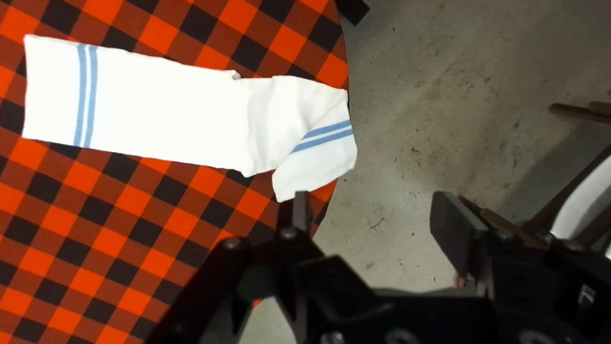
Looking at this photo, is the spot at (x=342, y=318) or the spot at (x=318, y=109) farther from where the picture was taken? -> In this photo, of the spot at (x=342, y=318) and the spot at (x=318, y=109), the more distant one is the spot at (x=318, y=109).
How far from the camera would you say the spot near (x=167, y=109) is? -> Seen from the camera, the spot near (x=167, y=109) lies at a depth of 20.2 inches.
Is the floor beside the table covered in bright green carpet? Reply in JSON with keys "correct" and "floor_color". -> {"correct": false, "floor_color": "grey"}
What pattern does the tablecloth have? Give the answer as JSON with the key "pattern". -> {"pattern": "checked"}
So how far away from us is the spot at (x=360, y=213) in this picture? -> The range from the camera to the spot at (x=360, y=213) is 55.0 inches.
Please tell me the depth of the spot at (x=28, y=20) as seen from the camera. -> From the viewpoint of this photo, the spot at (x=28, y=20) is 18.6 inches away.
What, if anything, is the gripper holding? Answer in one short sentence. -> The gripper isn't holding anything; its jaws are open.
